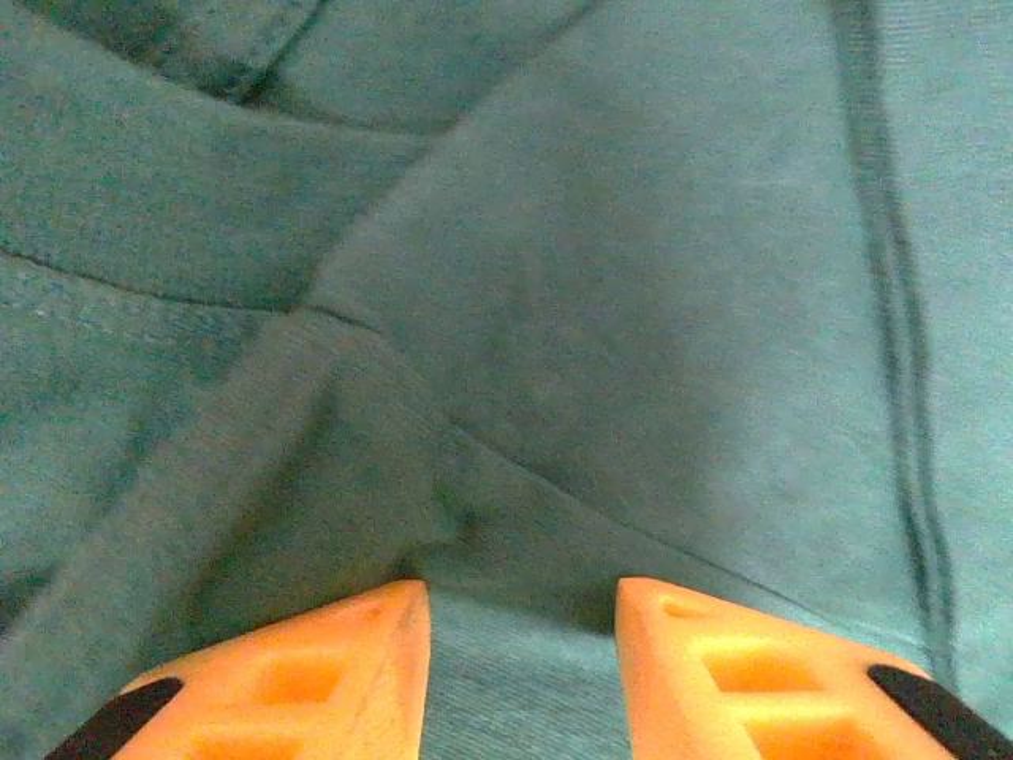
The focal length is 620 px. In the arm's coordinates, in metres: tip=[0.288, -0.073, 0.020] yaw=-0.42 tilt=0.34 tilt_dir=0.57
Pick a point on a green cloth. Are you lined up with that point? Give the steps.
Green cloth: at (518, 304)
Going straight down, the gripper lands at: (518, 591)
Offset right in the picture ≈ 0.000 m
Offset up in the picture ≈ 0.046 m
Picture right, in the arm's axes = (cos(yaw), sin(yaw)) = (cos(-0.42), sin(-0.42)) = (0.913, -0.408)
Picture up, in the arm's axes = (-sin(yaw), cos(yaw)) = (0.408, 0.913)
Move = offset right · picture right + offset up · picture up = 0.000 · (0.913, -0.408) + 0.046 · (0.408, 0.913) = (0.019, 0.042) m
Target = tip + move = (0.288, -0.073) + (0.019, 0.042) = (0.307, -0.031) m
Length of the move = √(0.019² + 0.042²) = 0.046 m
Lined up (within 0.02 m)? 0.046 ≥ 0.02, so no
